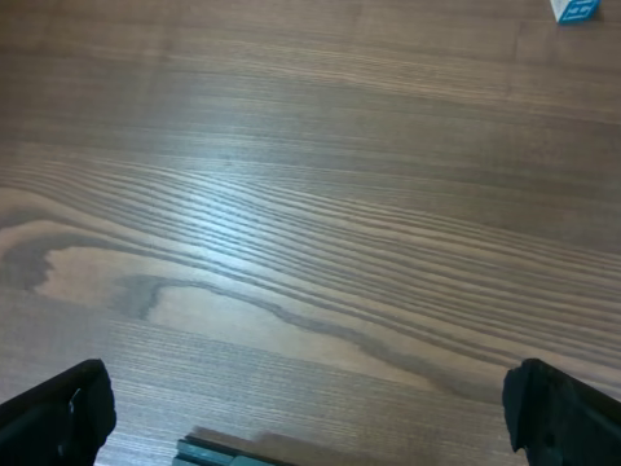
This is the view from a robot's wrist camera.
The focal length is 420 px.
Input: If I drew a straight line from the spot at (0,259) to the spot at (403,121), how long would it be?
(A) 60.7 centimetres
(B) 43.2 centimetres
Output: B
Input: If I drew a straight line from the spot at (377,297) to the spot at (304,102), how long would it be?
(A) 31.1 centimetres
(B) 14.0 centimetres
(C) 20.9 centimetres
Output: C
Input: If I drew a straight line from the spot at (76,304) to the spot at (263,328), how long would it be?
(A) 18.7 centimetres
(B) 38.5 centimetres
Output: A
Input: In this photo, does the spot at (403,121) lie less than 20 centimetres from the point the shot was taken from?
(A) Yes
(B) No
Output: B
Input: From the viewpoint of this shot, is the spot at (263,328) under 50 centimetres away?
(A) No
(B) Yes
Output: B
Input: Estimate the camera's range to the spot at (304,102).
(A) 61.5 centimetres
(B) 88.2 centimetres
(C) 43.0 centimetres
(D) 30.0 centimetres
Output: C
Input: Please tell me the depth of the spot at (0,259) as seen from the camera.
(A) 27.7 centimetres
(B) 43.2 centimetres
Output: B
